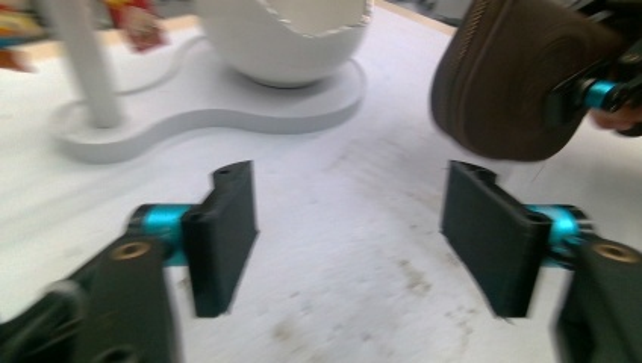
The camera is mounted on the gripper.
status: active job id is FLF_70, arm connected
**Depth comparison between the white stand seen at <227, 106> and the spot seen at <341, 301>: which is farther?**
white stand

**How far off is the white stand seen at <227, 106> from the white bowl seen at <283, 38>? Measure in centimeters. Digits only.**
6.4

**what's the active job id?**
FLF_70

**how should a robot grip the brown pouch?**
squeeze it gently around its body, since it looks soft and could deform.

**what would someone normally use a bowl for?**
it's normally used to hold food or other small items.

**From where this photo was taken, how far away is the white bowl seen at <283, 38>? Measure in centimeters. Digits only.**
21.6

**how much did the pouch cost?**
can't tell from the photo

